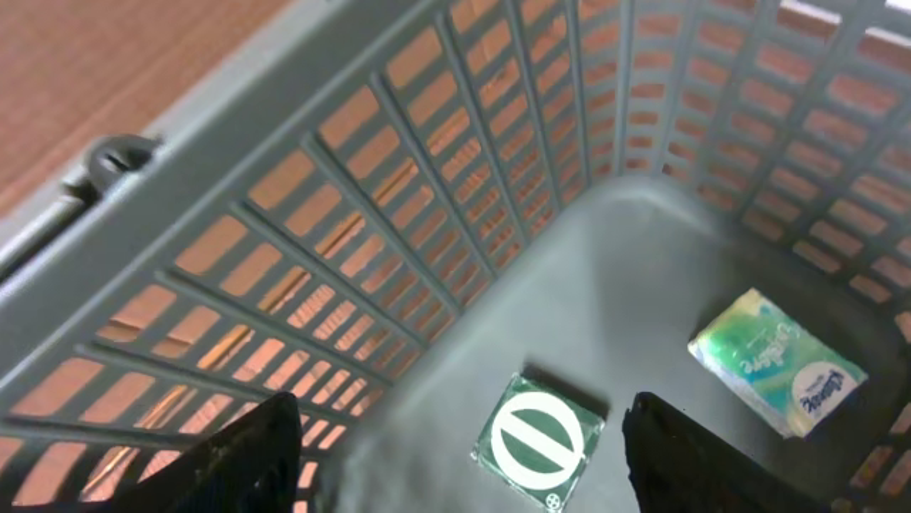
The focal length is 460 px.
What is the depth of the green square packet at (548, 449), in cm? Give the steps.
Real span: about 6.3 cm
Endpoints: (488, 418), (583, 467)
Apparent span = sqrt((583 - 488)^2 + (467 - 418)^2) = 107 px
Depth = focal length * real span / apparent span = 460 * 6.3 / 107 = 27.1 cm
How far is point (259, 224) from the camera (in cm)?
18.3
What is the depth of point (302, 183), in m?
0.186
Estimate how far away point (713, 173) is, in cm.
30.2
